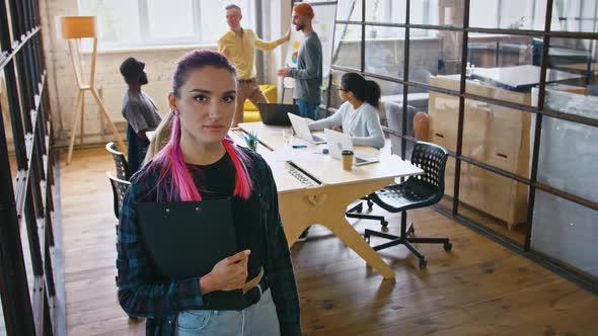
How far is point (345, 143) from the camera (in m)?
3.672
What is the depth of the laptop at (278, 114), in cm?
463.3
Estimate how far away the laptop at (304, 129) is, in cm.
416.4
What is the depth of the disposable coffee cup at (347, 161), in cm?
348.8
